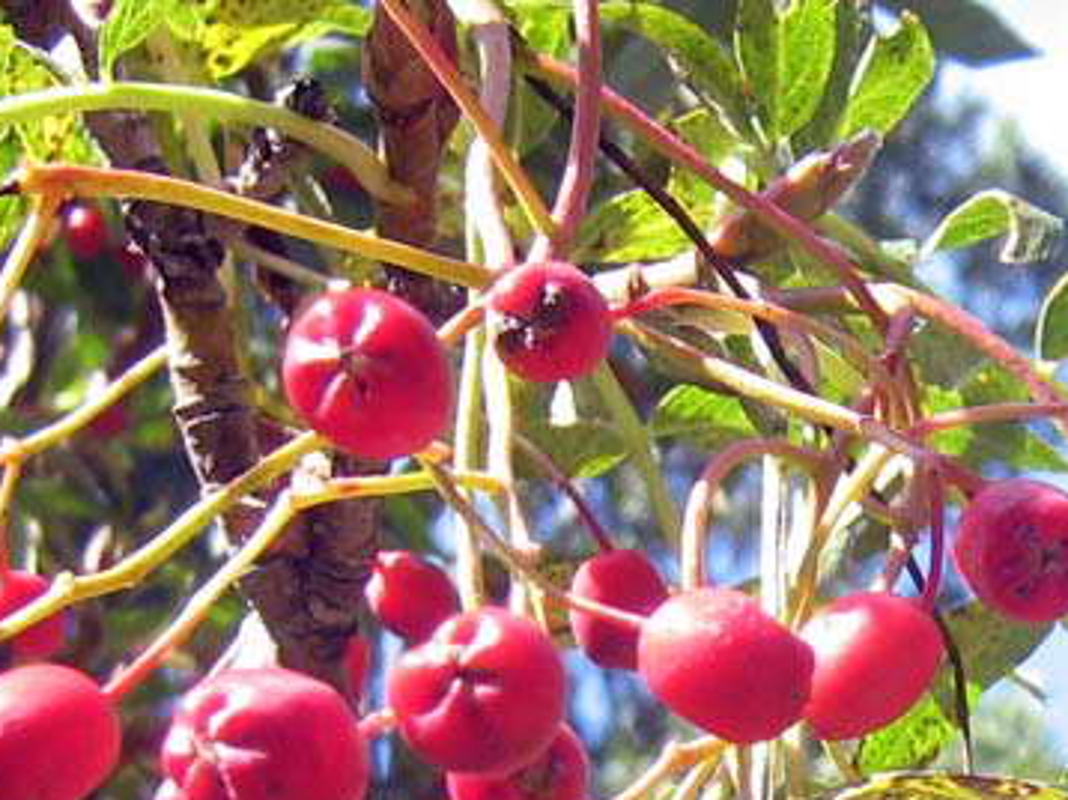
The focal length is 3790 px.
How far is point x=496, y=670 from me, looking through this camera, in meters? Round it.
0.19
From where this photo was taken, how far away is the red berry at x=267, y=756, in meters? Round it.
0.19
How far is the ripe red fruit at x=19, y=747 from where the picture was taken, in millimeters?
199
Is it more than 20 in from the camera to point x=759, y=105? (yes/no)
No.
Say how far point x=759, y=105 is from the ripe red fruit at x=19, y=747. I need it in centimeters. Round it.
8
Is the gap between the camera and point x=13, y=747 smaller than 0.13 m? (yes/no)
No.
